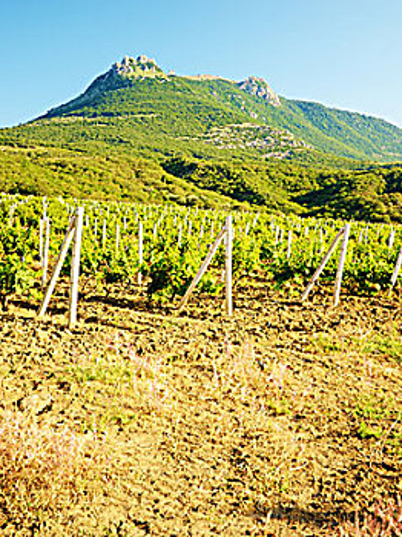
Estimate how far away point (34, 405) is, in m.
4.637
